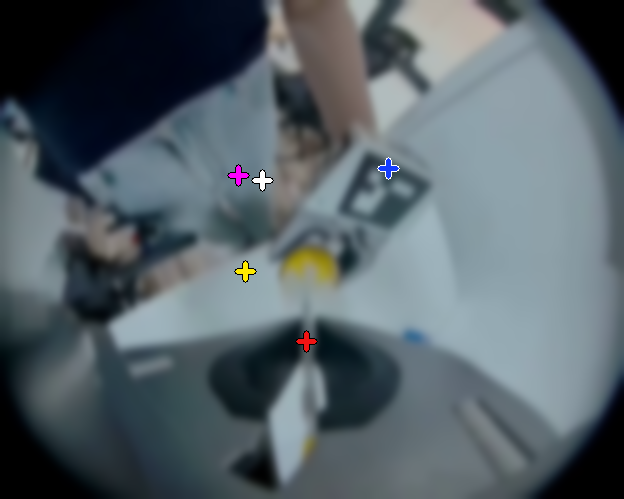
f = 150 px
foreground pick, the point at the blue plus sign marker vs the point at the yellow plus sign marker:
the point at the blue plus sign marker
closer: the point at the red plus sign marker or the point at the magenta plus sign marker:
the point at the red plus sign marker
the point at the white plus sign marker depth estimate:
34.0 cm
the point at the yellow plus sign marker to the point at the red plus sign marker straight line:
26.3 cm
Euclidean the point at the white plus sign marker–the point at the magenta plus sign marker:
10.2 cm
